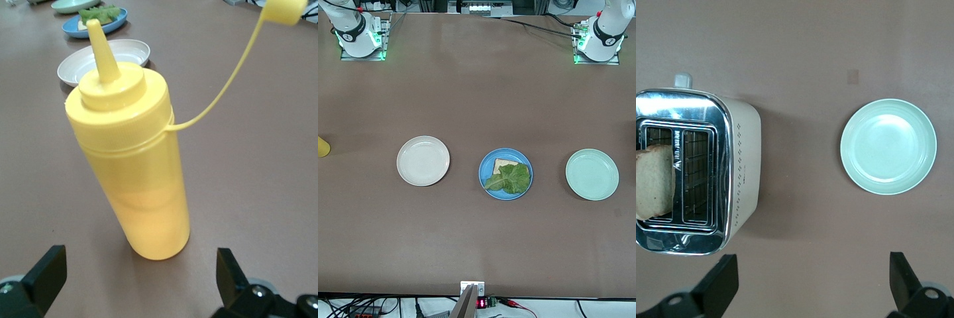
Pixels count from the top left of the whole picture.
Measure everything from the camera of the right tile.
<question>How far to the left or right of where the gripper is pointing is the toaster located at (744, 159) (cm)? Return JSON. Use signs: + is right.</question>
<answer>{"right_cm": -13.3}</answer>
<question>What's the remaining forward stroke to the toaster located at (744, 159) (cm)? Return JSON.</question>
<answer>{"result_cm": 26.0}</answer>
